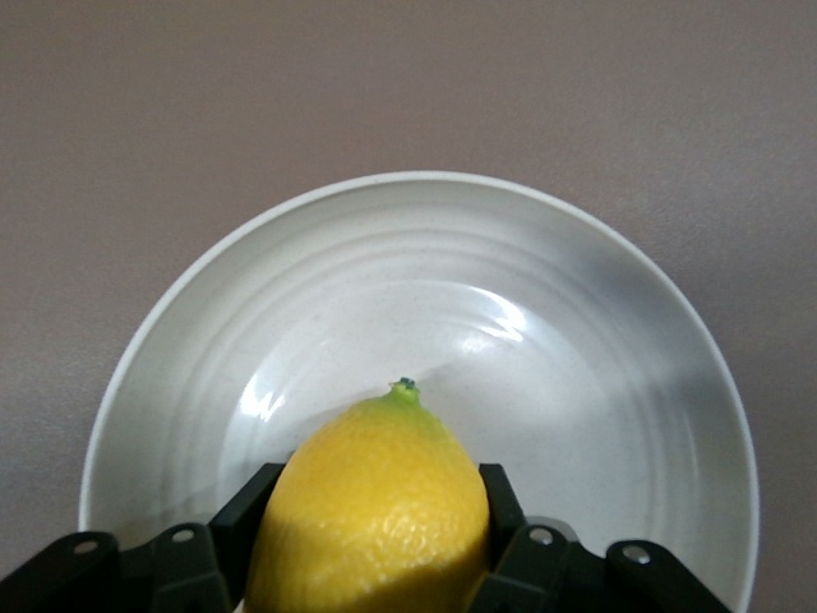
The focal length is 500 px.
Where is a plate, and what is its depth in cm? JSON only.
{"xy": [575, 331], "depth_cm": 16.1}
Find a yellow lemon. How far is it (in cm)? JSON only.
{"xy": [373, 511], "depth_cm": 10.9}
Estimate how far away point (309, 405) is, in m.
0.16
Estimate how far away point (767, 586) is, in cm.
16.9
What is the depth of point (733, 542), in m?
0.15
